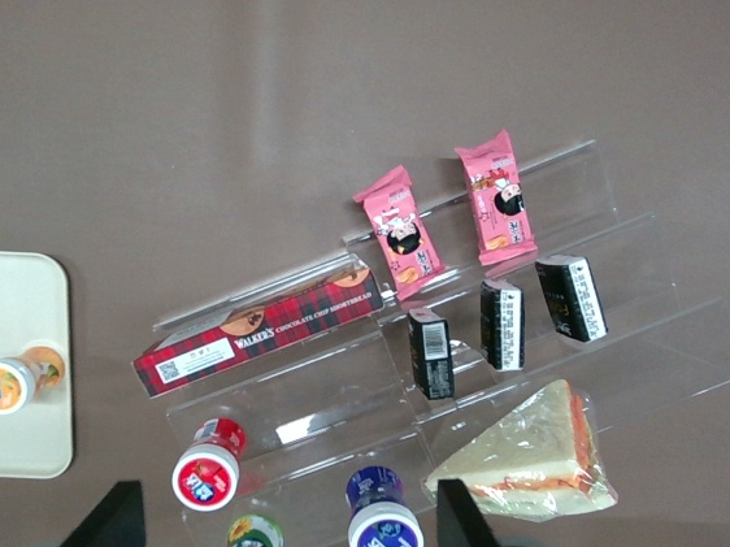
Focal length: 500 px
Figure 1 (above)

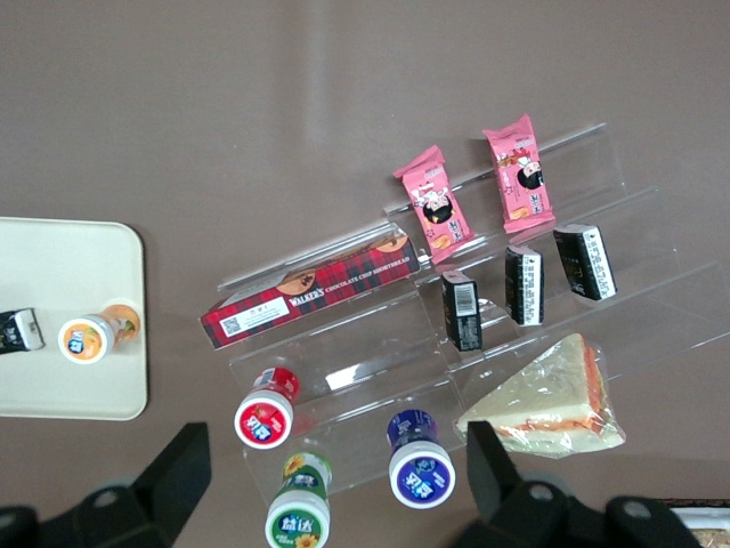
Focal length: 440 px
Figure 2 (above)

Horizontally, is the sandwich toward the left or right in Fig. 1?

Right.

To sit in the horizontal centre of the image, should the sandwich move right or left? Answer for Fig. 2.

Left.

